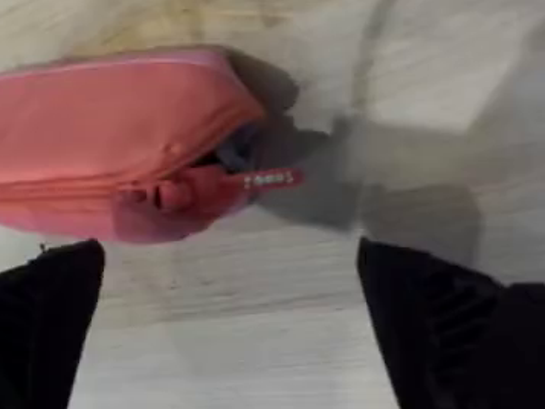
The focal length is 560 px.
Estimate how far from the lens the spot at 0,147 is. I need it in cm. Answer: 23.8
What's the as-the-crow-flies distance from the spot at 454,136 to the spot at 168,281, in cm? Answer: 17.5
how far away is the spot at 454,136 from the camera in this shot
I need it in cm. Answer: 23.4
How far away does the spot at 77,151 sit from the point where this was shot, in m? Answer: 0.216
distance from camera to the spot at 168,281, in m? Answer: 0.321
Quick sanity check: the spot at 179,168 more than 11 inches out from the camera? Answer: no
